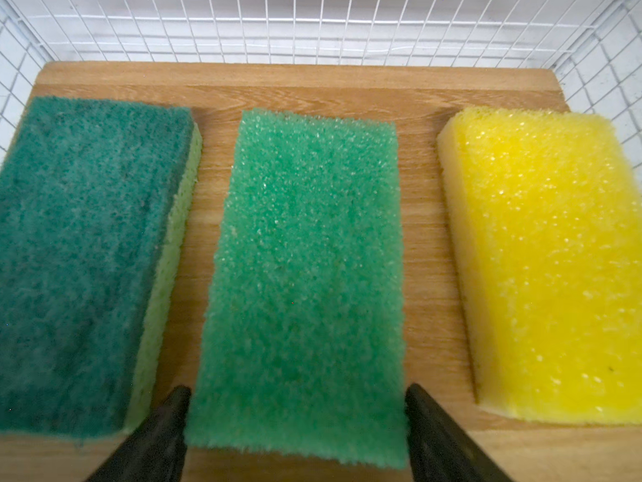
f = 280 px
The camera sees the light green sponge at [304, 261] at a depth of 0.101m.
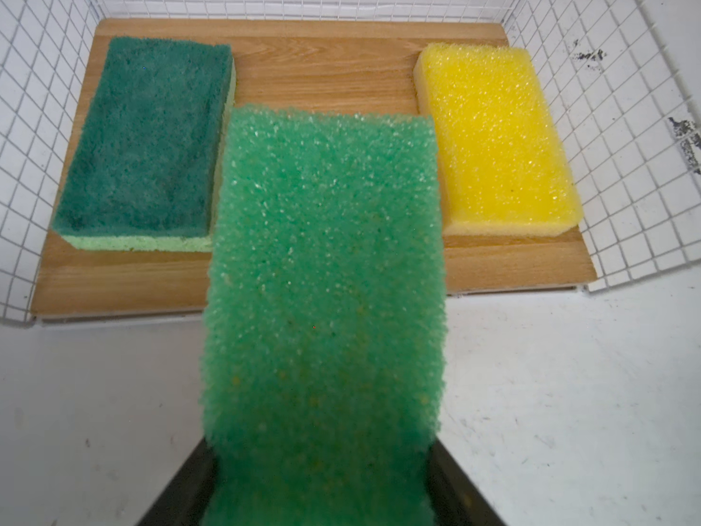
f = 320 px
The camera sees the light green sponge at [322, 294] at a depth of 0.086m.
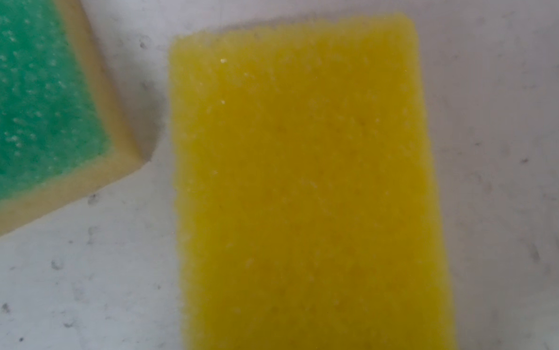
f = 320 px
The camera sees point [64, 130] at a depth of 0.099m.
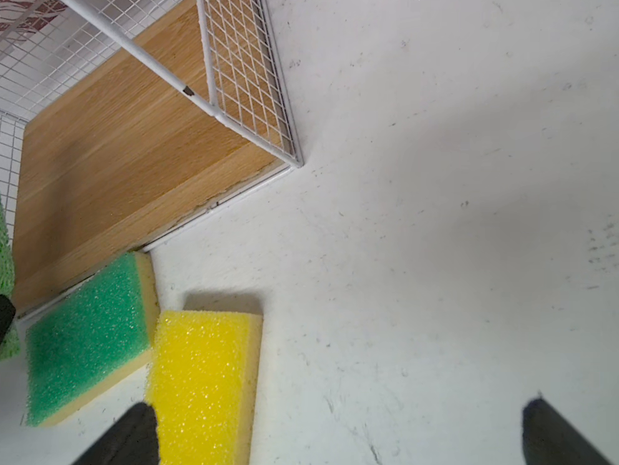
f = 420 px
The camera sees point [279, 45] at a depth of 0.308m.
